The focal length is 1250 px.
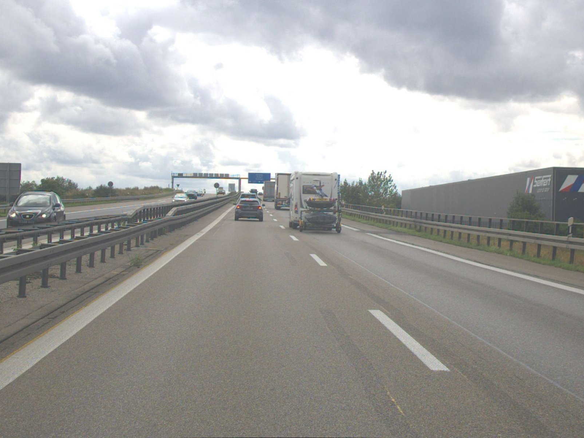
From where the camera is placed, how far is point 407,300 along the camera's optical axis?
1882 centimetres

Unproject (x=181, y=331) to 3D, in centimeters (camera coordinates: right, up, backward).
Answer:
(-125, -126, -1417)

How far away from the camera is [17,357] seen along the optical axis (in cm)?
1171

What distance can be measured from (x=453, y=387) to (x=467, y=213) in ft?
143

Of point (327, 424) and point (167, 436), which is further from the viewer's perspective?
point (327, 424)

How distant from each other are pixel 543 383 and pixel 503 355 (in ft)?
5.92

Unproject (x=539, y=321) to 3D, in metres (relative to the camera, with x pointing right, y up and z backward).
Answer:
(3.16, -1.30, -16.01)

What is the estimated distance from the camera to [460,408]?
920 cm

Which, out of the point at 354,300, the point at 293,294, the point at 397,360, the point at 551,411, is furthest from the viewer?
the point at 293,294

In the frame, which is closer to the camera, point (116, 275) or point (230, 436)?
point (230, 436)

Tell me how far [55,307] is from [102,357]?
5467 millimetres

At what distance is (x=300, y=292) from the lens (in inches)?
796

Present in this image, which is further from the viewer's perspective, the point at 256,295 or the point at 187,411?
the point at 256,295

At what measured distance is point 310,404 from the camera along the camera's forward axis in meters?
9.29

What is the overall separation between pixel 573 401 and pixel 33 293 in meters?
10.7

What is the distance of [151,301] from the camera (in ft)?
59.0

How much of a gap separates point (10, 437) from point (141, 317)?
8009 mm

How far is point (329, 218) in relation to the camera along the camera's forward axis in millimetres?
55684

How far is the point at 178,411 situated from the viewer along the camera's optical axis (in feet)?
29.4

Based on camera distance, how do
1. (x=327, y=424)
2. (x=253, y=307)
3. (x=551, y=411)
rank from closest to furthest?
(x=327, y=424) → (x=551, y=411) → (x=253, y=307)

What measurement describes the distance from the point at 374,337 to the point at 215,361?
8.56ft

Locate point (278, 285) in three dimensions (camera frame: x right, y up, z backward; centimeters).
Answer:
(-24, -114, -2176)

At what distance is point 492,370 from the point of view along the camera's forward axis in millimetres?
11205
